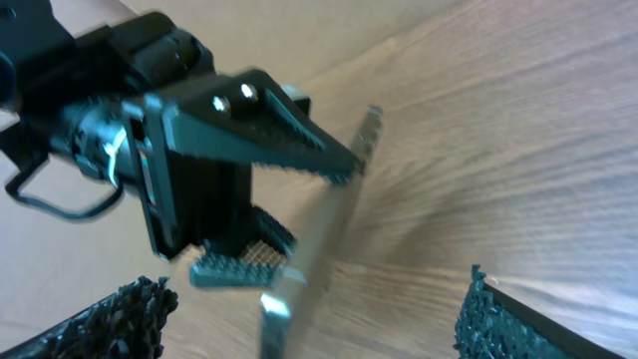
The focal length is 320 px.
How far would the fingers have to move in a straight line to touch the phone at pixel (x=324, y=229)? 2.8 cm
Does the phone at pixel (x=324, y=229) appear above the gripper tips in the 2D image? yes
